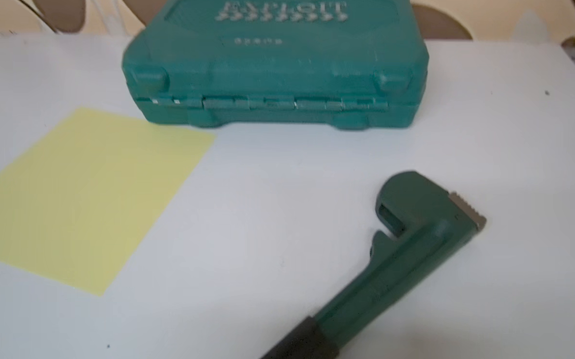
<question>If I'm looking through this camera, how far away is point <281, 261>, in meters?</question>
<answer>~0.200 meters</answer>
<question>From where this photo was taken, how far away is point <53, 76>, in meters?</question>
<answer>~0.388 meters</answer>
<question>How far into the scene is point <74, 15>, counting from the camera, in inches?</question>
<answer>~18.0 inches</answer>
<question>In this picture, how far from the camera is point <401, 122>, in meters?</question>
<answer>~0.281 meters</answer>
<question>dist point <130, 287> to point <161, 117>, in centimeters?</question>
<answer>~15.0 centimeters</answer>
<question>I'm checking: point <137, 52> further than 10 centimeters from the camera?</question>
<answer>yes</answer>
